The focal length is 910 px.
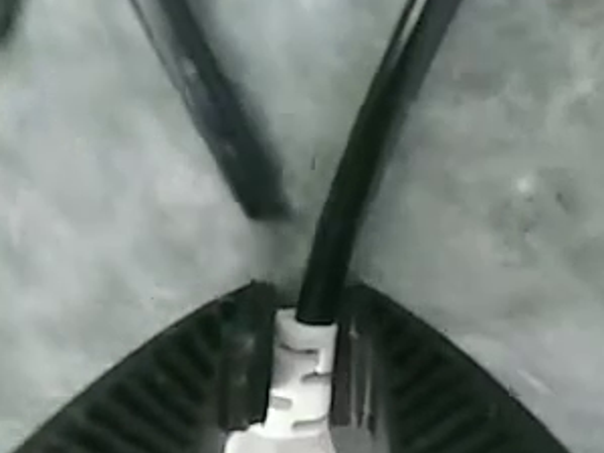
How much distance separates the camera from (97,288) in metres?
0.125

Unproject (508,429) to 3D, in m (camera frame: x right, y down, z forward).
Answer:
(0.022, 0.022, 0.100)

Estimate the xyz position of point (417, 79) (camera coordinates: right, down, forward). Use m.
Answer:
(0.013, -0.017, 0.102)

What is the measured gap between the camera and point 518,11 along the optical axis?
0.328 ft

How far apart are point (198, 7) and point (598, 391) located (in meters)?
0.077

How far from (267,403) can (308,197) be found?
2.6 cm

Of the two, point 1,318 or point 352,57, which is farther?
point 1,318

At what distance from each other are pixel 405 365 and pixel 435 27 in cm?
4.0

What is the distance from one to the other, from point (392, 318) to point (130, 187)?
0.037 meters

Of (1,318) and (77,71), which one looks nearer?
(77,71)

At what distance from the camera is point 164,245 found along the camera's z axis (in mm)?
121

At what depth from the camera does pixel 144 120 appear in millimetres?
111

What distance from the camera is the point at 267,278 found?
12.1cm

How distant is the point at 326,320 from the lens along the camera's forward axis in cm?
11.8

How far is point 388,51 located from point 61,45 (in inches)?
1.49

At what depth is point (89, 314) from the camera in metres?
0.128

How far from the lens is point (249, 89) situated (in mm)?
107

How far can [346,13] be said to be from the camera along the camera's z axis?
3.99 inches

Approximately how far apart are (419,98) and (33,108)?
4.6cm

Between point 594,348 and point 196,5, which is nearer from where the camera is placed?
point 196,5

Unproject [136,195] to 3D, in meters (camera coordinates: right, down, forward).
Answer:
(-0.021, -0.004, 0.116)
